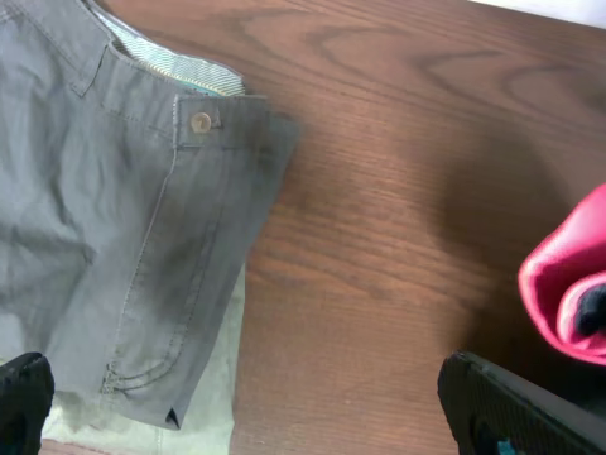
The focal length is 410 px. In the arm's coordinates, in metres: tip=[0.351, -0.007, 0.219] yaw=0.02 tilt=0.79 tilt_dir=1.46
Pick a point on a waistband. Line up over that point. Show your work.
Waistband: at (142, 95)
Where the gripper would land: (207, 369)
Gap right in the picture ~ -0.054 m
Gap up in the picture ~ 0.177 m
Picture right, in the arm's axes = (cos(yaw), sin(yaw)) = (cos(0.02), sin(0.02)) = (1.000, 0.020)
Picture up, in the arm's axes = (-sin(yaw), cos(yaw)) = (-0.020, 1.000)
Move = gap right * picture right + gap up * picture up = -0.054 * (1.000, 0.020) + 0.177 * (-0.020, 1.000) = (-0.058, 0.176) m
New position = tip + move = (0.351, -0.007) + (-0.058, 0.176) = (0.293, 0.169) m
Distance to move = sqrt((-0.058)**2 + 0.176**2) = 0.185 m
Lined up before the move (within 0.02 m)? 0.185 >= 0.02, so no
